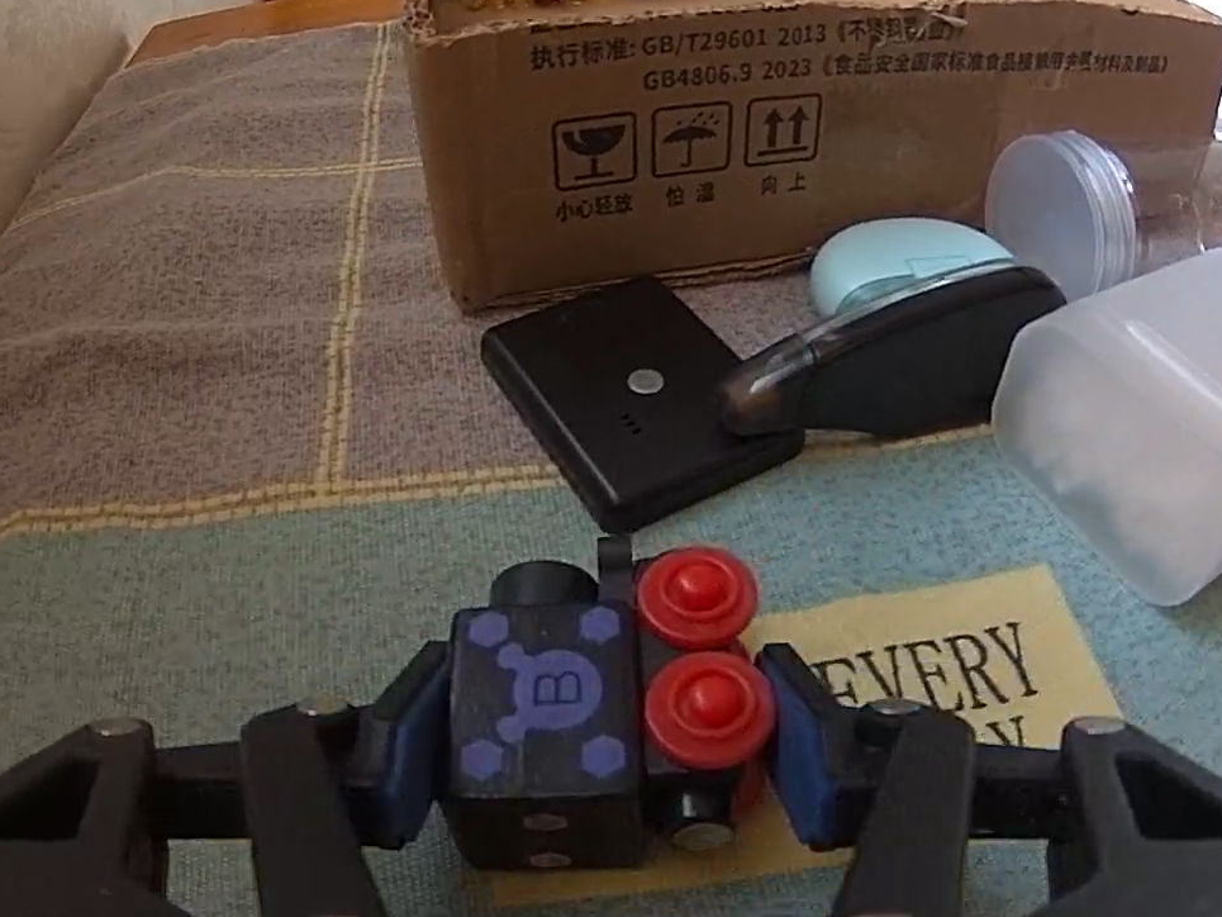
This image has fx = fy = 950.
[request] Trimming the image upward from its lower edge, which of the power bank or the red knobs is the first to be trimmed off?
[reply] The red knobs
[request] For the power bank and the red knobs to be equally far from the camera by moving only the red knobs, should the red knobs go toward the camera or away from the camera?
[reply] Away from the camera
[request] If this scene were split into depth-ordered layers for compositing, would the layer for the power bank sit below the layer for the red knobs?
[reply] Yes
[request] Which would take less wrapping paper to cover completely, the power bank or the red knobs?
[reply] The red knobs
